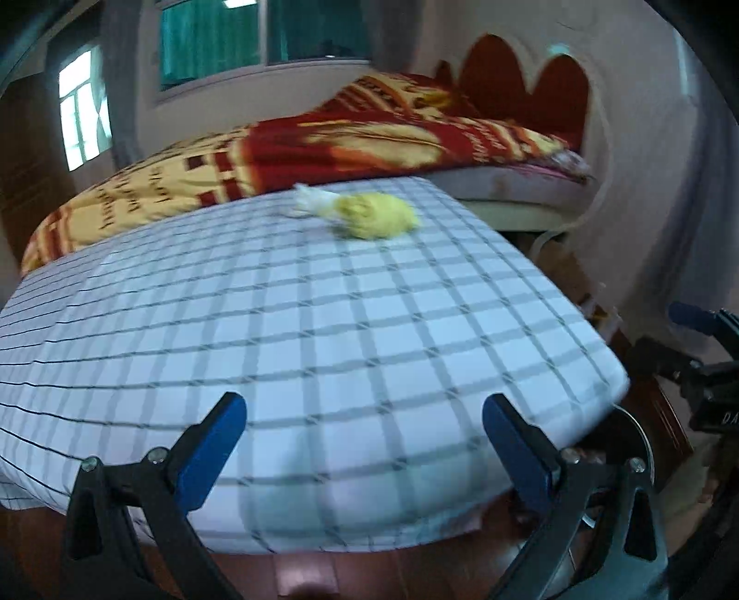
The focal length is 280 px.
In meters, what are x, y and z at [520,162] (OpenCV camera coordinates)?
(0.442, -0.424, 0.610)

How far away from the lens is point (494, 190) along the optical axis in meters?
0.65

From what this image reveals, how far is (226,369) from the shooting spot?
0.20 m

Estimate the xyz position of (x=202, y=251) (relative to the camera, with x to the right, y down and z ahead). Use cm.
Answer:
(-22.2, -8.8, 34.2)

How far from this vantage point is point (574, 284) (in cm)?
74.6

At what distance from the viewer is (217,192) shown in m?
0.49

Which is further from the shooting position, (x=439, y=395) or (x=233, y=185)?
(x=233, y=185)

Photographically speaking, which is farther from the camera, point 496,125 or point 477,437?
point 496,125

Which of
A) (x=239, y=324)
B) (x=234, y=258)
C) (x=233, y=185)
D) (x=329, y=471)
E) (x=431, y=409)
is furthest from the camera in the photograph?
(x=233, y=185)

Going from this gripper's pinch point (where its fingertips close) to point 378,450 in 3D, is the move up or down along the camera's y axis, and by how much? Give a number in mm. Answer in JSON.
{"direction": "down", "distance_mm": 44}

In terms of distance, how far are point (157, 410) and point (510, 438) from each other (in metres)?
0.23

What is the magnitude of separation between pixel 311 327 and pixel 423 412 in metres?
0.11

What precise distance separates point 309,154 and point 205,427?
563 millimetres

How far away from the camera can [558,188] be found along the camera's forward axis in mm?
670

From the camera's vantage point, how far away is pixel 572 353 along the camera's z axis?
189mm

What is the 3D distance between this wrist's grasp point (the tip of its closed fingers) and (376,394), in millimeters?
52

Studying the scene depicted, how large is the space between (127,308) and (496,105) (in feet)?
5.05

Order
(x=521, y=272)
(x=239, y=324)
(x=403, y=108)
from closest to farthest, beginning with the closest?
(x=239, y=324) < (x=521, y=272) < (x=403, y=108)

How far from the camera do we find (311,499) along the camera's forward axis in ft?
0.43

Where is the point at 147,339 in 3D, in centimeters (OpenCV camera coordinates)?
(-21.1, 2.5, 22.0)

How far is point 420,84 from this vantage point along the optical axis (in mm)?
1097

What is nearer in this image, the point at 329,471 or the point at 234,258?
the point at 329,471

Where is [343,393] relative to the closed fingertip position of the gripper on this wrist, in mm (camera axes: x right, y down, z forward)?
(-11, 17, 50)

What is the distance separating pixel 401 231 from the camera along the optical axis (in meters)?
0.33

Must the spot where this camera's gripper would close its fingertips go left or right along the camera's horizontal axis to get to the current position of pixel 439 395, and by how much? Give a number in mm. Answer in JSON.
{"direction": "right", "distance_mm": 51}

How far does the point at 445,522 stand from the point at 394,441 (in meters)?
0.07

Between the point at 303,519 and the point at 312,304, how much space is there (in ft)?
0.57
